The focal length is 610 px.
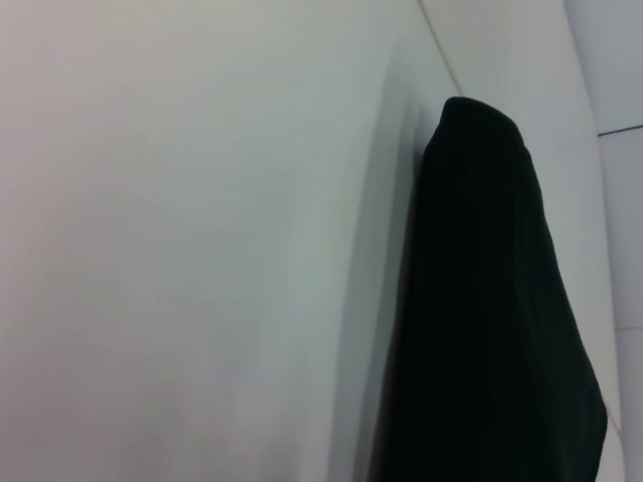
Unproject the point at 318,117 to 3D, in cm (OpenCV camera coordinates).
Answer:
(0.2, -4.7, 22.9)

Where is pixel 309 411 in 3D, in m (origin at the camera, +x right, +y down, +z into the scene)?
(-0.001, 0.053, 0.196)

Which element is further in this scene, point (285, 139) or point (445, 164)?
point (445, 164)

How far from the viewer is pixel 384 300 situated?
0.839 feet

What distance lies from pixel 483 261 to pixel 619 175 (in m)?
0.946

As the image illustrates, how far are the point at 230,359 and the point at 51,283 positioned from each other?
0.057 metres

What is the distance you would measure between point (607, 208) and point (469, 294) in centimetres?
92.2

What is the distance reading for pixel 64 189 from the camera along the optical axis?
0.425 ft

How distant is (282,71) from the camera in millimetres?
212

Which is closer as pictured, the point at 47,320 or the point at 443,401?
the point at 47,320

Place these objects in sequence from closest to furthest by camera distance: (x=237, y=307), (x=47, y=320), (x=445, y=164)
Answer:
1. (x=47, y=320)
2. (x=237, y=307)
3. (x=445, y=164)

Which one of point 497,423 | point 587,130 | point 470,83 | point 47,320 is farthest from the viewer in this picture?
point 587,130

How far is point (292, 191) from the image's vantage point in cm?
20.6

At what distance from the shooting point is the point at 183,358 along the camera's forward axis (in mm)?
152

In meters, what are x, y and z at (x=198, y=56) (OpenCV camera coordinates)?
(-0.033, -0.053, 0.174)

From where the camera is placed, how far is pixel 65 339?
0.409 feet

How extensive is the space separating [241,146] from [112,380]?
0.082 metres

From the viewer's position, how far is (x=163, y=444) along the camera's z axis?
0.467 feet

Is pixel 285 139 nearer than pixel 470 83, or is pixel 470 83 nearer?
pixel 285 139

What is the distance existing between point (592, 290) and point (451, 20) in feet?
1.690

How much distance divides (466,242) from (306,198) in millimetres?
77

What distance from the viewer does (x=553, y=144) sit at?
67.5 cm

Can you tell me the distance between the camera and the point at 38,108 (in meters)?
0.127
